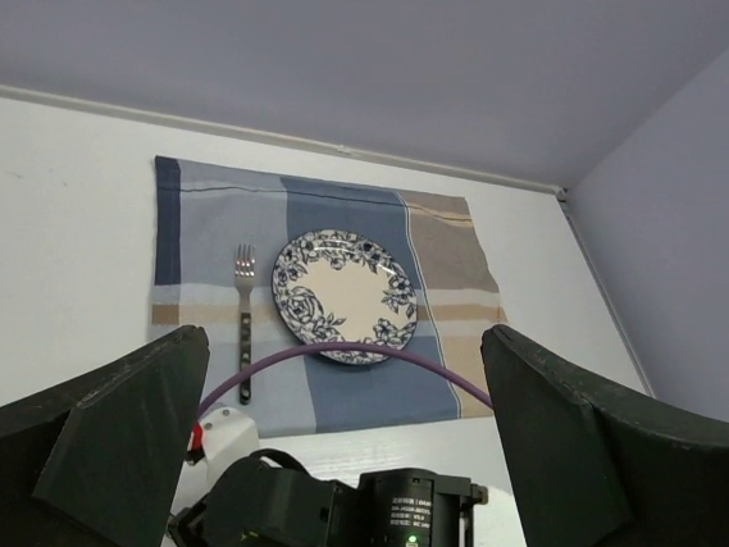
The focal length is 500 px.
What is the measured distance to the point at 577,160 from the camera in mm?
1054

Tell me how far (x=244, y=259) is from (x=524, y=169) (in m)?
0.657

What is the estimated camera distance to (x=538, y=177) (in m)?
1.080

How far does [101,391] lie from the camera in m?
0.092

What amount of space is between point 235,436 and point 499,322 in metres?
0.520

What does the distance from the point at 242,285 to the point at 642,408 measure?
60.5cm

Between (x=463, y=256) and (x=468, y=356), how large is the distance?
0.614 ft

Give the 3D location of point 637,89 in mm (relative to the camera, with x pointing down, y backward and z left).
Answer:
(-335, -903, -496)

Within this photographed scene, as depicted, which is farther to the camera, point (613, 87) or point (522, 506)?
point (613, 87)

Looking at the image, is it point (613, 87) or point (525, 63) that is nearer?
point (525, 63)

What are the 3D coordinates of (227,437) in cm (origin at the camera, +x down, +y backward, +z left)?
(12.8, -38.9, 10.7)

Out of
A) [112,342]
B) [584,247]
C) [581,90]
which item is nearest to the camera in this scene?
[112,342]

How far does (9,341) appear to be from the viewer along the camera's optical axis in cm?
51.1

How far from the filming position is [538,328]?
32.90 inches

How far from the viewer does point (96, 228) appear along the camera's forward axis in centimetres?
61.5

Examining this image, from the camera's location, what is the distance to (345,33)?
2.340ft

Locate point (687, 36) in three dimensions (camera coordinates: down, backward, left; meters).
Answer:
(-0.391, -0.819, -0.533)

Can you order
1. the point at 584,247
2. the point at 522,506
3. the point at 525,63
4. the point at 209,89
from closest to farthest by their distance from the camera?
the point at 522,506, the point at 209,89, the point at 525,63, the point at 584,247

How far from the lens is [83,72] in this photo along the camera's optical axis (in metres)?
0.692

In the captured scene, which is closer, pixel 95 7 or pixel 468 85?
pixel 95 7

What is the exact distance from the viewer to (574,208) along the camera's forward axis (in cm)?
111.4

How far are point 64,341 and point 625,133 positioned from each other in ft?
3.384

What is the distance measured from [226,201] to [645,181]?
787 millimetres
